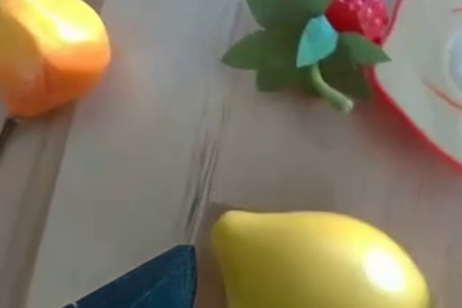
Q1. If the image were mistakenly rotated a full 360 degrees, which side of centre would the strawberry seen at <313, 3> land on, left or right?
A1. right

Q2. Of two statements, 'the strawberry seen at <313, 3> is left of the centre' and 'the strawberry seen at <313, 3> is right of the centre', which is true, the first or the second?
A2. the second

